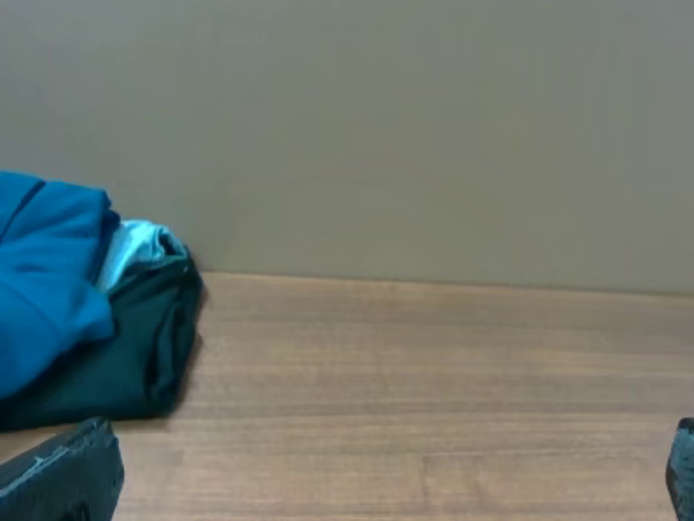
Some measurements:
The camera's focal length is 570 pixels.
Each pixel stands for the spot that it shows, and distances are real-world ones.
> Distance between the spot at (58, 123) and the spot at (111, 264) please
distance from the spot at (58, 123) to the spot at (111, 264) is roughly 169 mm
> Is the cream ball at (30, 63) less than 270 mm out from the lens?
I can't see the cream ball here.
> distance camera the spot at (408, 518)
The spot at (408, 518) has a depth from the camera of 351 mm.
